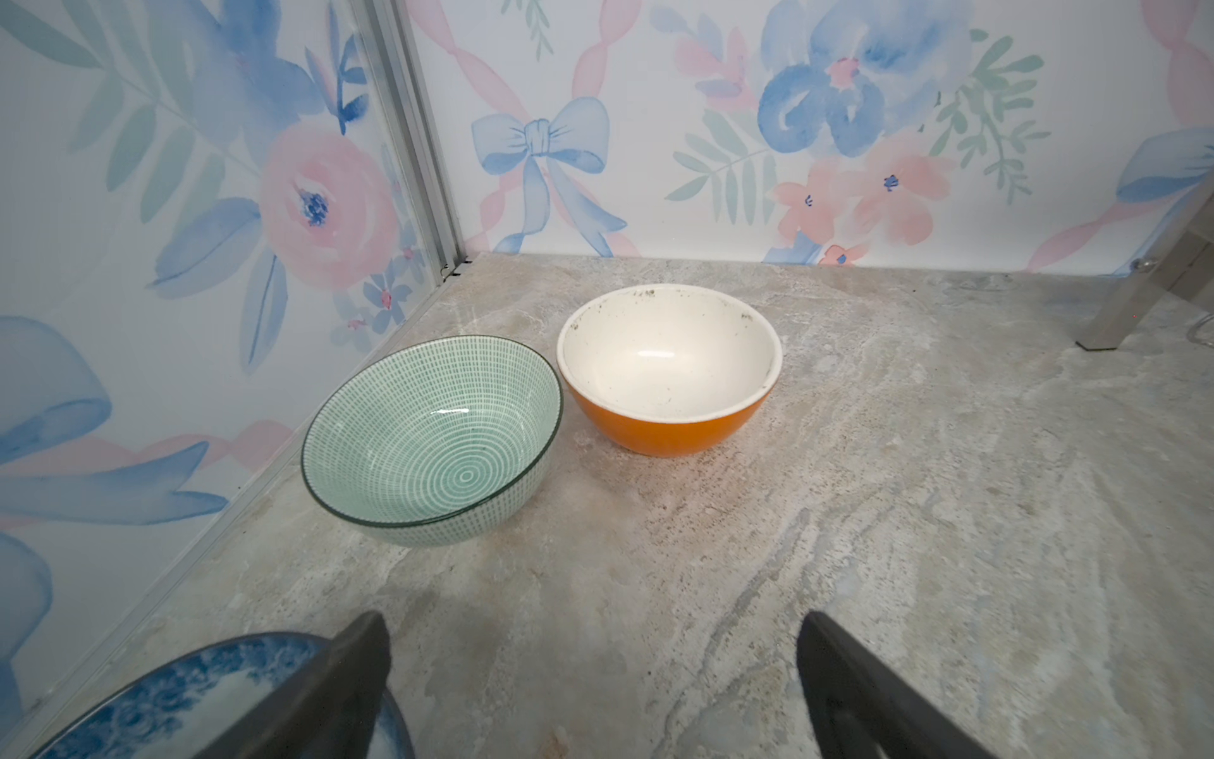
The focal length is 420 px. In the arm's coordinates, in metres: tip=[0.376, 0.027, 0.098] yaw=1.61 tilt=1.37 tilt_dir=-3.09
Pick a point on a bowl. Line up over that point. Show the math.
Bowl: at (427, 441)
Spot straight below the gripper: (612, 756)
Error right in the image ≈ -0.093 m
Error up in the image ≈ 0.122 m
Image right, in the arm's axes = (cos(yaw), sin(yaw)) = (cos(1.61), sin(1.61)) = (-0.039, 0.999)
Image up, in the arm's axes = (-sin(yaw), cos(yaw)) = (-0.999, -0.039)
Move = error right × image right + error up × image up = -0.093 × (-0.039, 0.999) + 0.122 × (-0.999, -0.039) = (-0.118, -0.098) m
New position = tip + move = (0.376, 0.027) + (-0.118, -0.098) = (0.258, -0.071) m
Distance to move = √((-0.118)² + (-0.098)²) = 0.153 m
Lined up already (within 0.02 m)? 0.153 ≥ 0.02, so no
